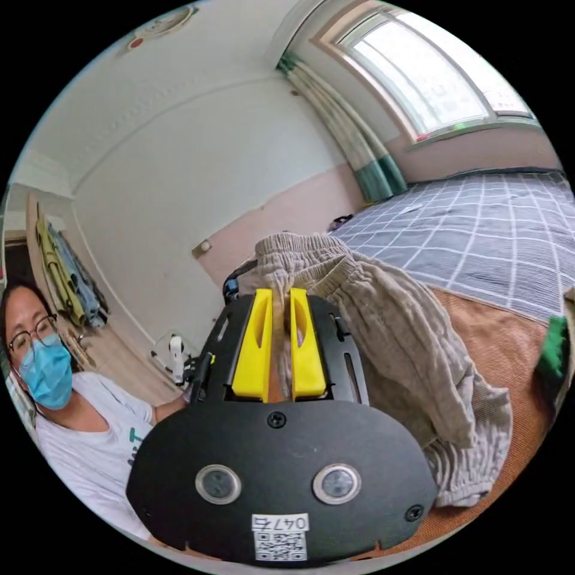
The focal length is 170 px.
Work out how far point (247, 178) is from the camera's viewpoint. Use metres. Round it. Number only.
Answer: 1.3
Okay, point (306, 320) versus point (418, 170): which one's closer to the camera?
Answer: point (306, 320)
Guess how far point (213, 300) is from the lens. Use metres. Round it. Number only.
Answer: 1.4
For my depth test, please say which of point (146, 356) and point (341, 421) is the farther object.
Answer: point (146, 356)
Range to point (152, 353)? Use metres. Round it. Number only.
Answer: 1.4
